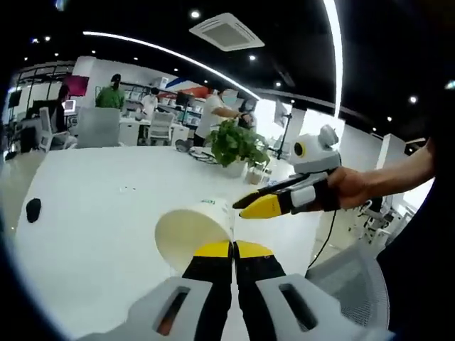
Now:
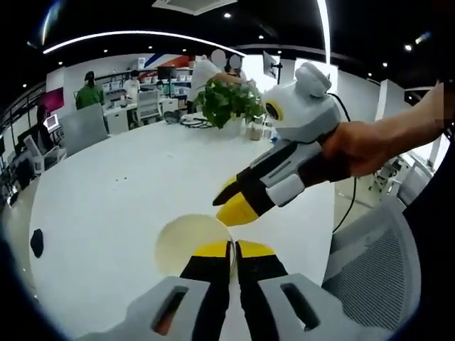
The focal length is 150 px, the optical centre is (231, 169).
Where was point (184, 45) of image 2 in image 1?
[206, 77]
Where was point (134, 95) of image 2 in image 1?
[150, 112]
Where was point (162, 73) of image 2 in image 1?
[180, 99]
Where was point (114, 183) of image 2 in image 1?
[121, 188]
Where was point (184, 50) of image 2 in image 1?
[205, 81]
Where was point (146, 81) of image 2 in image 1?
[163, 101]
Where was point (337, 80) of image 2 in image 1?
[342, 134]
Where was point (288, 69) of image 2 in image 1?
[297, 120]
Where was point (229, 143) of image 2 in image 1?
[229, 182]
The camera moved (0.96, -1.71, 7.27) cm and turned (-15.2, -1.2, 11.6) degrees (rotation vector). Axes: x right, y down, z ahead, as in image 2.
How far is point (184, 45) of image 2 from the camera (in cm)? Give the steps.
Match in image 1: (206, 77)
Lens distortion: too large to triangulate
Estimated depth ≈ 387.9 cm
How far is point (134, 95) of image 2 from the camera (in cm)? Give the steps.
Match in image 1: (150, 112)
Lens distortion: too large to triangulate
Estimated depth ≈ 270.9 cm
